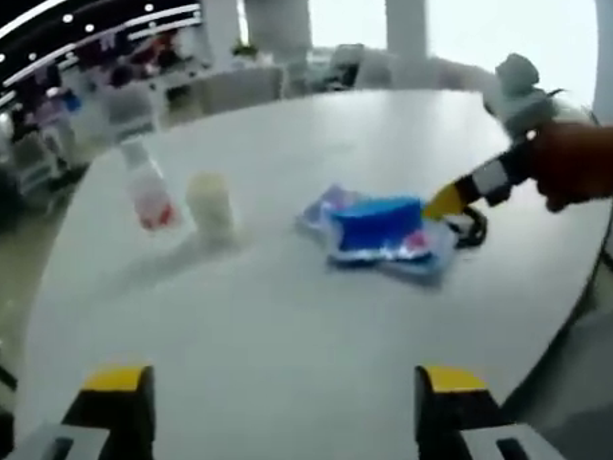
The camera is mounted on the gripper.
point (272,216) range from camera (mm)	438
point (258,295) range from camera (mm)	315
estimated 3D distance, point (221,18) to point (42,170) (mm)	4272
